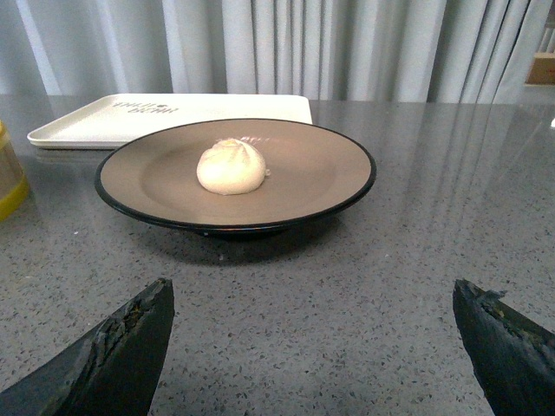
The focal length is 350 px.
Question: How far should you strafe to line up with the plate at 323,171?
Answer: 32mm right.

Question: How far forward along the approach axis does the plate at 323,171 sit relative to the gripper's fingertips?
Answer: Approximately 211mm.

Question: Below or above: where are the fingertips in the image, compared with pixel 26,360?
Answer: Above.

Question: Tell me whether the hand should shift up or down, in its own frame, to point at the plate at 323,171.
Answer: Down.

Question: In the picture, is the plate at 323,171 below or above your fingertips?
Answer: Above.

